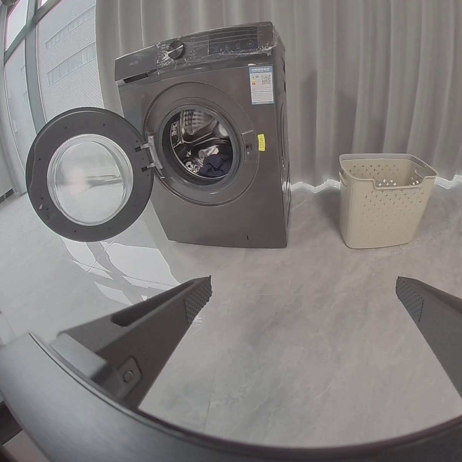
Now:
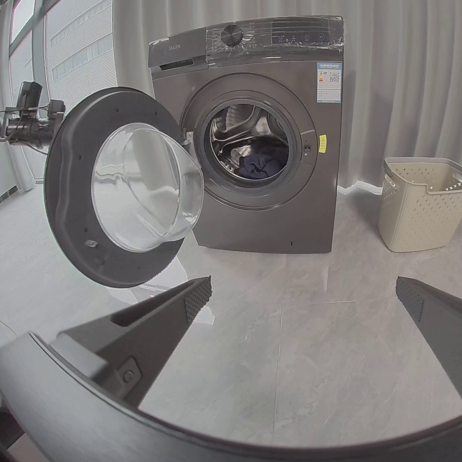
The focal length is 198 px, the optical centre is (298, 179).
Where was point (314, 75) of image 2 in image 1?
[247, 80]
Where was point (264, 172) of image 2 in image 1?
[221, 170]
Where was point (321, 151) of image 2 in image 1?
[261, 149]
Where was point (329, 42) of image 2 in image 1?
[258, 48]
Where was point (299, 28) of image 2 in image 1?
[231, 38]
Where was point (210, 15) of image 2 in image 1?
[179, 25]
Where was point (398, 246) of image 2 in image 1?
[354, 243]
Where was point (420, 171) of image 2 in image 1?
[381, 167]
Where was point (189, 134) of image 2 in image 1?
[150, 137]
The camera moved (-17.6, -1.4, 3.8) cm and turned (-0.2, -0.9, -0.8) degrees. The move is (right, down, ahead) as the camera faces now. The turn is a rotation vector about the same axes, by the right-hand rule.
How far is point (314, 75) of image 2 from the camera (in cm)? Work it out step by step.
Same point in image 1: (247, 80)
Lens distortion: too large to triangulate
Estimated depth ≈ 49.3 cm
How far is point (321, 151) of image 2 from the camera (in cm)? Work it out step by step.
Same point in image 1: (261, 149)
Lens distortion: small
Without the rotation = (261, 149) rotated by (0.2, 0.9, 0.8) degrees = (265, 148)
Parallax in x = 265 - 321 = -56 px
Pixels from centre = 265 - 298 = -33 px
Depth = (focal length * move right - pixels from centre * move ahead) / parallax = (198 * (-17.6) - (-33) * 3.8) / (-56) = (-3484.8 - (-125.4)) / (-56) = -3359.4 / (-56) = 60.0 cm
